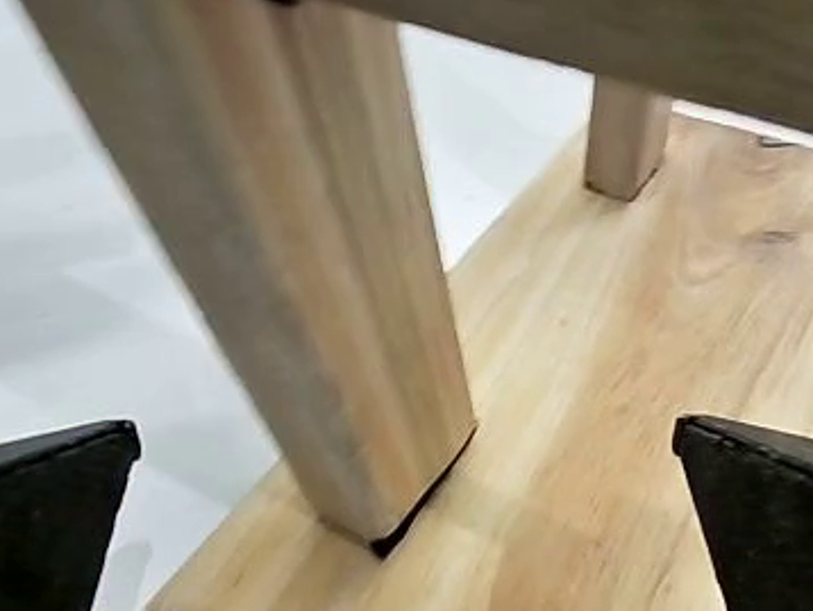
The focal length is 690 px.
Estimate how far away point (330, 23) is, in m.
0.075
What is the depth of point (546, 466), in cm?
15.5
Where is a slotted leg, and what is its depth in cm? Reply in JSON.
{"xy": [627, 114], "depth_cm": 20.6}
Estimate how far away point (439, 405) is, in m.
0.133
